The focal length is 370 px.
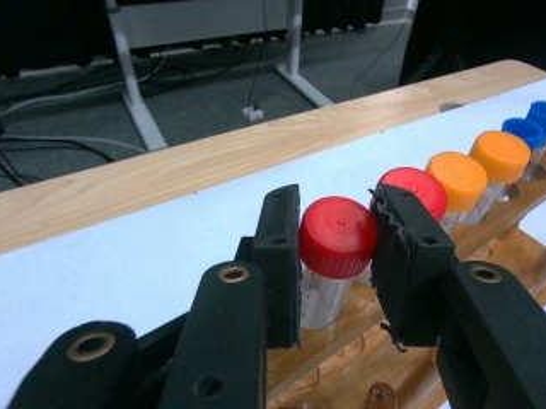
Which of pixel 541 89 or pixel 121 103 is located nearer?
pixel 541 89

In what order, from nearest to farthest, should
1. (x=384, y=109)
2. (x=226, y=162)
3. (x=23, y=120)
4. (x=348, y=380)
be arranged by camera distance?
(x=348, y=380), (x=226, y=162), (x=384, y=109), (x=23, y=120)

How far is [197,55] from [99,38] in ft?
1.531

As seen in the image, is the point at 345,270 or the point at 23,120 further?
the point at 23,120

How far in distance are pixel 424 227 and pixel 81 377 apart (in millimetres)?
66

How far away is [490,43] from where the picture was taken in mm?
1264

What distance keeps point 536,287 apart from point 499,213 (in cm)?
5.3

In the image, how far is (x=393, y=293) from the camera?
8.2cm

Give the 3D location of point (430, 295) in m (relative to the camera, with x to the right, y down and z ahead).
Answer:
(0.033, 0.019, 0.074)

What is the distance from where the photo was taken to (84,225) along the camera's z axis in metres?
0.302

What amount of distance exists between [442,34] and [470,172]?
1525 millimetres

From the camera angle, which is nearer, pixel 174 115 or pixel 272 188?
pixel 272 188

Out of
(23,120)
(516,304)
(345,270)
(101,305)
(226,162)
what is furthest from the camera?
(23,120)

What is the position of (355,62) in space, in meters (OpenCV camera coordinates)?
(0.471, -0.806, 2.065)

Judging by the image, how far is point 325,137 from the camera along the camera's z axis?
1.326 ft

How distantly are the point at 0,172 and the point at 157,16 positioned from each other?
2.612ft

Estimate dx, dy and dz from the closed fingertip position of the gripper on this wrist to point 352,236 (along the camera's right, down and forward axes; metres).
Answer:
(0.002, 0.000, -0.019)

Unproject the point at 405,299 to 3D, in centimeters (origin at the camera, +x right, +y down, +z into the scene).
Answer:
(2.8, 2.0, 7.5)

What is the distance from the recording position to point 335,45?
2.236 m

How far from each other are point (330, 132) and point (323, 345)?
1.080 ft

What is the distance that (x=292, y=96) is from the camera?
1748mm

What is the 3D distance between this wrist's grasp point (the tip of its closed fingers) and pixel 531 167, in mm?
143

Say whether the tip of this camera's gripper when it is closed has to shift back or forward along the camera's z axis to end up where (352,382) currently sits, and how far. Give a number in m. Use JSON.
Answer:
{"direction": "forward", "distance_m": 0.066}

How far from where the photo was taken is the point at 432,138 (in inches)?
14.61

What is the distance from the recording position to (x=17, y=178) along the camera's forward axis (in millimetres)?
1289

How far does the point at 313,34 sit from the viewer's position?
2343mm

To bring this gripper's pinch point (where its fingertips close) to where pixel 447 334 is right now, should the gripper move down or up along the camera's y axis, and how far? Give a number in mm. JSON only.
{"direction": "down", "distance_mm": 18}
